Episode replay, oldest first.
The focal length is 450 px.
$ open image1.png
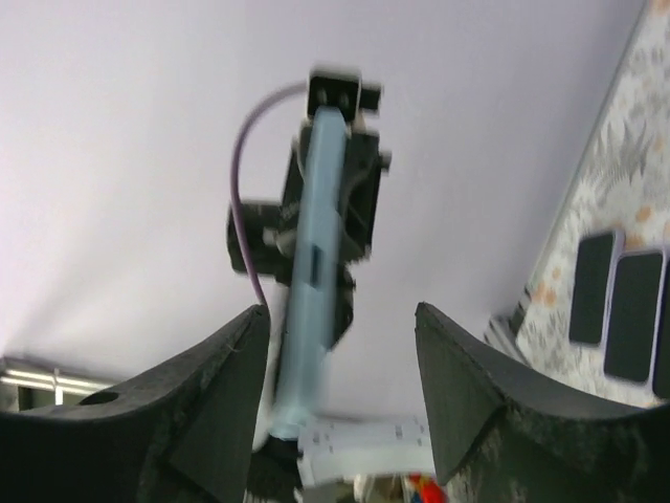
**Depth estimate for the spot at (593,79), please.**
701 mm

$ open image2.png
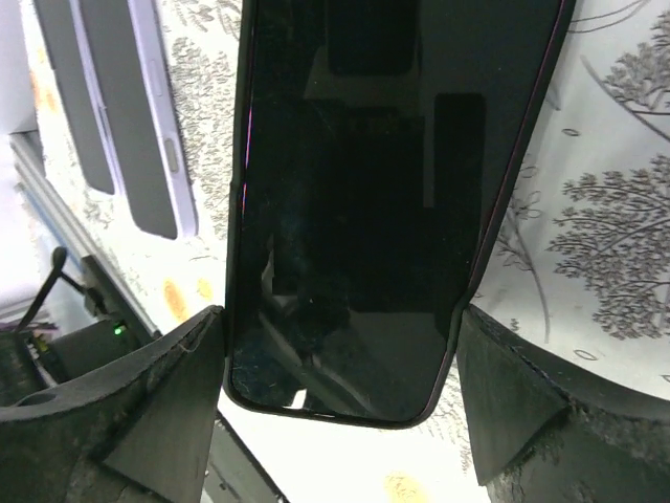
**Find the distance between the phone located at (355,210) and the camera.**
126 mm

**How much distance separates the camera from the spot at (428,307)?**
136 mm

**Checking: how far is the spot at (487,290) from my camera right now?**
148 mm

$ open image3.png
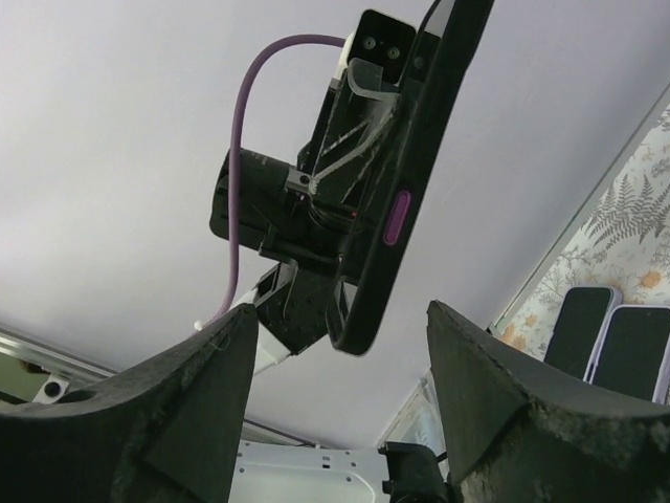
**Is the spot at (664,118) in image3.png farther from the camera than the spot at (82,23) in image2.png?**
yes

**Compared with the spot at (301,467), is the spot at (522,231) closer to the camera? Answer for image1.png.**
no

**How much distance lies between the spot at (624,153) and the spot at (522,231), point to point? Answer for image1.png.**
246 mm

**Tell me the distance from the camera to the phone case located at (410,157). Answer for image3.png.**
154 mm

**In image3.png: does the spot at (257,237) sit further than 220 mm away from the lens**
yes

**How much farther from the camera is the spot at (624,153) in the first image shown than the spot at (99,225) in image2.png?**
160 mm

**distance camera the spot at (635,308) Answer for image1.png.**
481 mm

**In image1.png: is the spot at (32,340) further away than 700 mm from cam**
yes

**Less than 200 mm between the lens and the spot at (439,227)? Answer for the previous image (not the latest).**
yes

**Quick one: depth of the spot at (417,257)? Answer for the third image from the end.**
813 mm

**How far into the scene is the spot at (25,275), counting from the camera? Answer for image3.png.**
725 mm

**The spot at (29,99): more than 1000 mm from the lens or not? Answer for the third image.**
no

